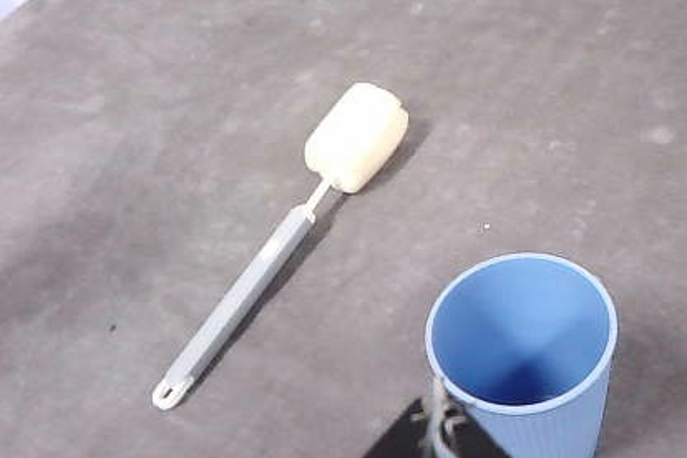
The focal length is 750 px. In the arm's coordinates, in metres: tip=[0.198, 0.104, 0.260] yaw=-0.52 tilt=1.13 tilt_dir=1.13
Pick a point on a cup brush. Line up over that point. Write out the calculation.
Cup brush: pixel (277, 251)
Spot straight below the gripper: below the picture
Gap right in the picture ≈ -0.148 m
Gap up in the picture ≈ 0.291 m
Picture right, in the arm's axes = (cos(yaw), sin(yaw)) = (cos(-0.52), sin(-0.52)) = (0.868, -0.497)
Picture up, in the arm's axes = (-sin(yaw), cos(yaw)) = (0.497, 0.868)
Move = gap right × picture right + gap up × picture up = -0.148 × (0.868, -0.497) + 0.291 × (0.497, 0.868) = (0.016, 0.326) m
Target = tip + move = (0.198, 0.104) + (0.016, 0.326) = (0.214, 0.430) m
Distance to move = √(0.016² + 0.326²) = 0.326 m
Already lined up (within 0.02 m)? 0.326 ≥ 0.02, so no
